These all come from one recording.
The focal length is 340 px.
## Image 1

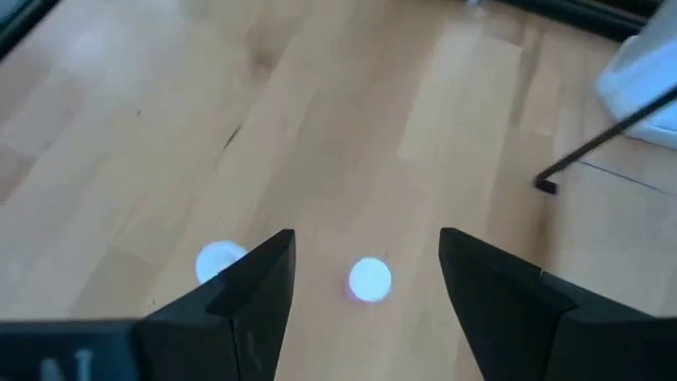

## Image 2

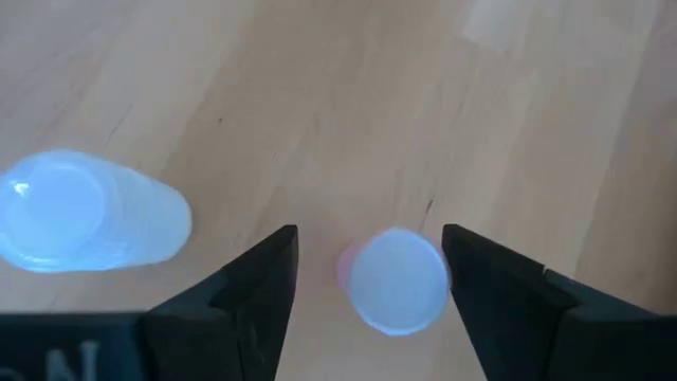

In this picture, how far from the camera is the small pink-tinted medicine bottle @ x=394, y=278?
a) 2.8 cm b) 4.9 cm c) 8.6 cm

c) 8.6 cm

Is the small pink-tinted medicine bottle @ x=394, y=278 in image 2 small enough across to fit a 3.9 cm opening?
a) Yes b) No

a) Yes

